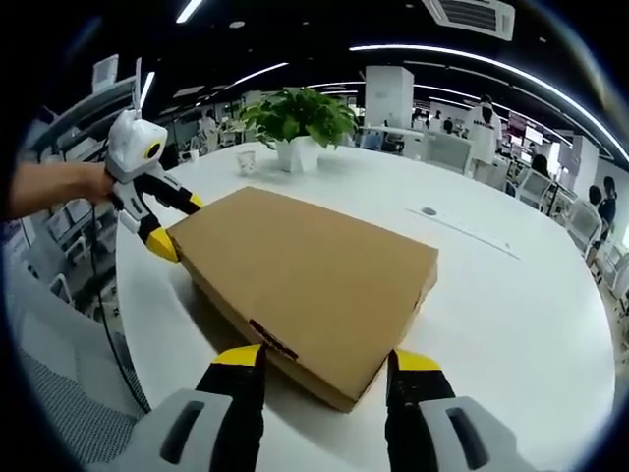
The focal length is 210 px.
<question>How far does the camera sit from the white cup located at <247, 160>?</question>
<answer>26.1 inches</answer>
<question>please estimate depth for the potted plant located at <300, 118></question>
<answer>20.5 inches</answer>
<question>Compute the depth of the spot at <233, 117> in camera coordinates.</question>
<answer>198.6 inches</answer>
